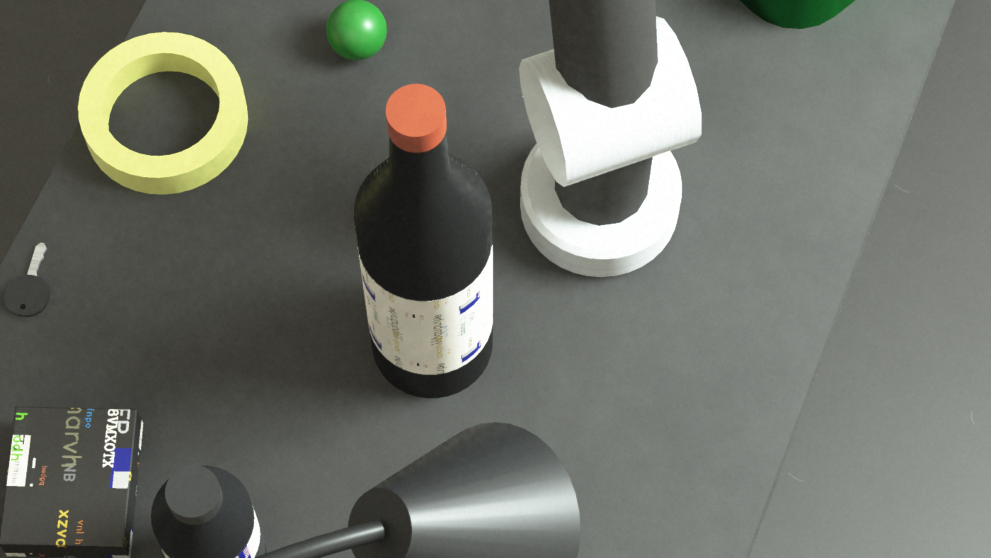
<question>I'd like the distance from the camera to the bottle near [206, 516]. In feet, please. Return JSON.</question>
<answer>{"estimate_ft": 3.8}</answer>
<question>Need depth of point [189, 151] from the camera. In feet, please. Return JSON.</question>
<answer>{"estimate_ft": 4.5}</answer>
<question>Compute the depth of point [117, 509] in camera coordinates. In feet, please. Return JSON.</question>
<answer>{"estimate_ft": 4.2}</answer>
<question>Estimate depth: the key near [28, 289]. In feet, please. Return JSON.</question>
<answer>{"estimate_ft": 4.5}</answer>
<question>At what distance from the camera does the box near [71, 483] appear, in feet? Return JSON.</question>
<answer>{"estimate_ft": 4.2}</answer>
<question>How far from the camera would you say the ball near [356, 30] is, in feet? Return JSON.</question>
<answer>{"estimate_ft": 4.6}</answer>
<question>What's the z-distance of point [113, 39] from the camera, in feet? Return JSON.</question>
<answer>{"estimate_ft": 7.1}</answer>
